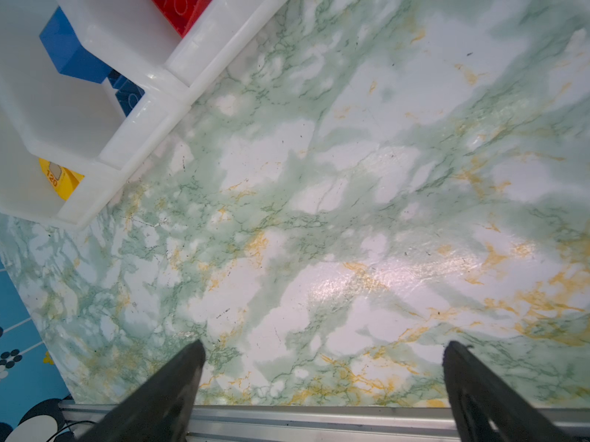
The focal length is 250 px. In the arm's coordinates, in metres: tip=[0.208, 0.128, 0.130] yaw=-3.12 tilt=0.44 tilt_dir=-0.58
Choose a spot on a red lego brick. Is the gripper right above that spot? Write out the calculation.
Red lego brick: pixel (187, 16)
Going straight down, the gripper lands at: (371, 248)
Error right in the picture ~ -0.144 m
Error up in the picture ~ 0.170 m
Picture right, in the arm's axes = (cos(yaw), sin(yaw)) = (cos(-3.12), sin(-3.12)) = (-1.000, -0.022)
Picture up, in the arm's axes = (-sin(yaw), cos(yaw)) = (0.022, -1.000)
Move = error right * picture right + error up * picture up = -0.144 * (-1.000, -0.022) + 0.170 * (0.022, -1.000) = (0.148, -0.167) m
New position = tip + move = (0.208, 0.128) + (0.148, -0.167) = (0.356, -0.039) m
Length of the move = sqrt(0.148**2 + (-0.167)**2) = 0.223 m
Lined up (within 0.02 m)? 0.223 >= 0.02, so no
